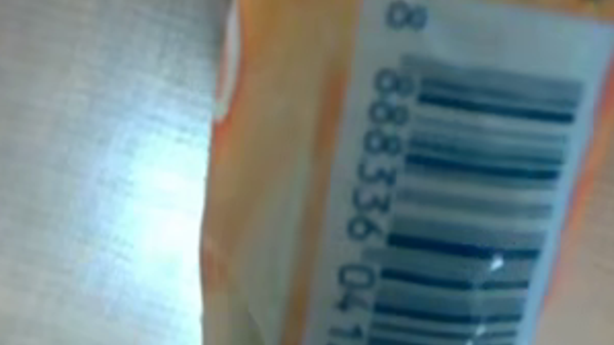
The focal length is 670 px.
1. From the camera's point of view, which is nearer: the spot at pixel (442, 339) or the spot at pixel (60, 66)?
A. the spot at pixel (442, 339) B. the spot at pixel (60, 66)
A
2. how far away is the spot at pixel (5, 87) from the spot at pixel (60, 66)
0.5 inches
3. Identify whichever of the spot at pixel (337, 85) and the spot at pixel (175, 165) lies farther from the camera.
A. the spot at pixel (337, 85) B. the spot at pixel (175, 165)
B
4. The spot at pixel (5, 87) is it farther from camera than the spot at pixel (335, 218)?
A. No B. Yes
B
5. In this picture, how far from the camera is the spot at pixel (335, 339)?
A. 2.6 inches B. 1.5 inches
A
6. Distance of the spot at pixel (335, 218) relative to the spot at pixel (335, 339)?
0.5 inches
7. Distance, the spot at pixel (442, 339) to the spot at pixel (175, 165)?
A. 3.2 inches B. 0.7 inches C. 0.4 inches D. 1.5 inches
A
